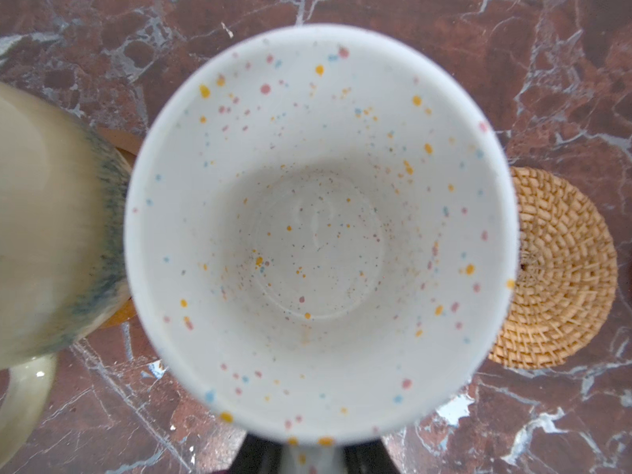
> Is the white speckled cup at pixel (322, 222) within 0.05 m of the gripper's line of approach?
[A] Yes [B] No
[A] Yes
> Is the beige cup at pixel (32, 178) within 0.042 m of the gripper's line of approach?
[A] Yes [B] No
[B] No
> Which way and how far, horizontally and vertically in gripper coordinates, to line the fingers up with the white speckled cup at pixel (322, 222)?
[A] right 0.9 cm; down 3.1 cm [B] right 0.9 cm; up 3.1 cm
[B] right 0.9 cm; up 3.1 cm
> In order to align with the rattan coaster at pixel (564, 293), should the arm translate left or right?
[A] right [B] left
[A] right
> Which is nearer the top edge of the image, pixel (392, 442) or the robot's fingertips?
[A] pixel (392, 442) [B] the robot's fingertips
[B] the robot's fingertips
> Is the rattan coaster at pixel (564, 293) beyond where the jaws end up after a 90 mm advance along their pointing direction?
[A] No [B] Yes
[A] No
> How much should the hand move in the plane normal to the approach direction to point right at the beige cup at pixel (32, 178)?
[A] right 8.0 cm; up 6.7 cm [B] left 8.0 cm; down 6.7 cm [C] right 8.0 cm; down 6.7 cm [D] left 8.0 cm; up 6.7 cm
[D] left 8.0 cm; up 6.7 cm
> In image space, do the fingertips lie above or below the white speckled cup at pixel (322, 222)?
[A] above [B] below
[B] below
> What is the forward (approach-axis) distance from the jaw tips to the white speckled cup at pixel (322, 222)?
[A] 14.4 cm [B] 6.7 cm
[B] 6.7 cm
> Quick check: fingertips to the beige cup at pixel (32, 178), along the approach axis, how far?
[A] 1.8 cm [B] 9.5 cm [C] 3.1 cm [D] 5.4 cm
[A] 1.8 cm
